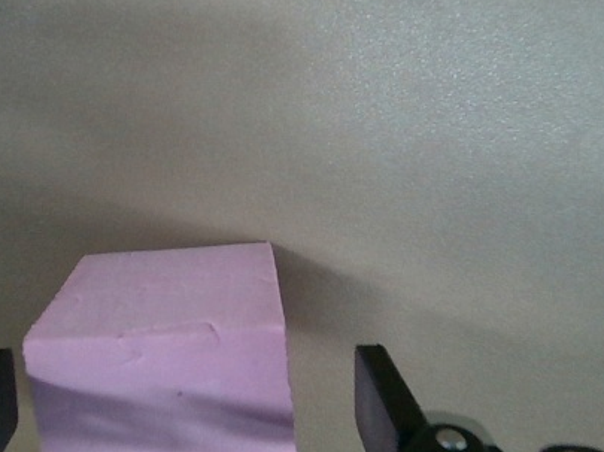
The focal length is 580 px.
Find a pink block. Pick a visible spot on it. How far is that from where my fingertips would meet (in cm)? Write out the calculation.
Where the fingertips would meet: at (185, 355), depth: about 16.4 cm
Pink block: at (155, 355), depth: about 13.4 cm
Ahead = object depth - fingertip depth = 13.4 - 16.4 = -3.0 cm
Right of the fingertips: about -0.5 cm
Down from the fingertips: about -1.1 cm
Distance = sqrt(ahead^2 + right^2 + down^2) = sqrt((-3.0)^2 + (-0.5)^2 + (-1.1)^2) = 3.2 cm
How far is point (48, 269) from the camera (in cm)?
19.3
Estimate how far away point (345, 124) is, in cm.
18.4
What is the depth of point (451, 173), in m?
0.185
